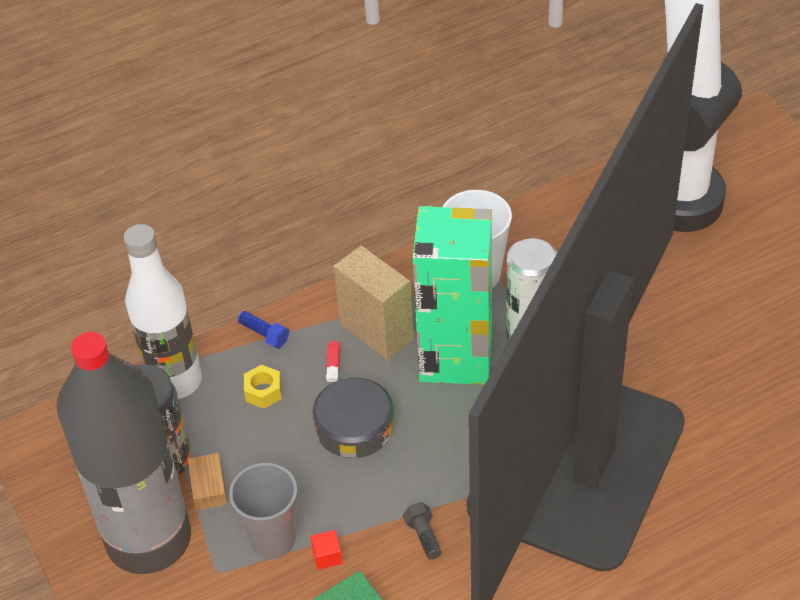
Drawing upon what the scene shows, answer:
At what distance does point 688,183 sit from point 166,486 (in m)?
0.700

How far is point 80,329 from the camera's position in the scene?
2751 mm

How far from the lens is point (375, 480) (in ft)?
5.288

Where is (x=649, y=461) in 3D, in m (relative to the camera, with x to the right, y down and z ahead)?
(0.256, 0.166, 1.601)

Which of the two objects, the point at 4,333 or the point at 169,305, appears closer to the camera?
the point at 169,305

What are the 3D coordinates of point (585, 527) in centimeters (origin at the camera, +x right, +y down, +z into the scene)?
(18.5, 22.7, 155.3)

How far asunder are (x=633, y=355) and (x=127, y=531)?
580mm

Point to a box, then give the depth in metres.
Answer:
(453, 294), 1.574 metres

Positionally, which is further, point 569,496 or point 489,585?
point 569,496

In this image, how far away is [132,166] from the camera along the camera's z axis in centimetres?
300.9

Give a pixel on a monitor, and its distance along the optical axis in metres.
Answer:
[585, 364], 1.437 metres

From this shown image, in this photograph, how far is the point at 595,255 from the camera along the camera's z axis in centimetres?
135.2

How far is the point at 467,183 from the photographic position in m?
2.942

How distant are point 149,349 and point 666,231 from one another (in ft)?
1.824

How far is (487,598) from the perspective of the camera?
4.558 ft

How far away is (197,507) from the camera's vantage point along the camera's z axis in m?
1.594

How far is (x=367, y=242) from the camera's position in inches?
112.42

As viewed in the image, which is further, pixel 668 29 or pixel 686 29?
pixel 668 29

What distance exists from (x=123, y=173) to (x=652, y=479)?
1.672 metres
